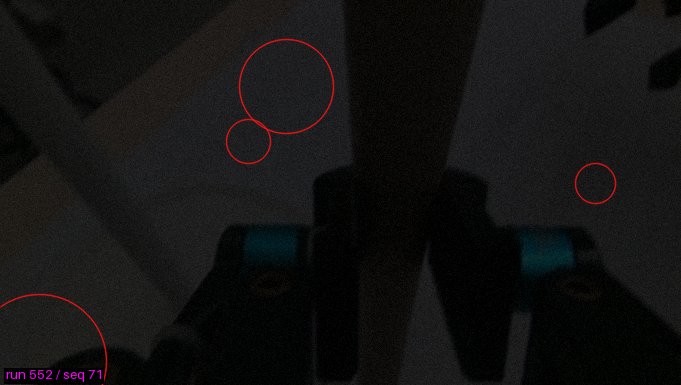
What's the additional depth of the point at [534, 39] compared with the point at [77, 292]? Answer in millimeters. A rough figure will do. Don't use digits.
one hundred seventy-four millimetres
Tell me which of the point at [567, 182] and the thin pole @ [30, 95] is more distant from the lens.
the point at [567, 182]
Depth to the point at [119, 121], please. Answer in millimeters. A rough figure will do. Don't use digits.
four hundred fifty-five millimetres
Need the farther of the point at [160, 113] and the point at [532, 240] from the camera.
the point at [160, 113]
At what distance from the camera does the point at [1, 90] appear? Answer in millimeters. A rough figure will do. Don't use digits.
one hundred sixty millimetres
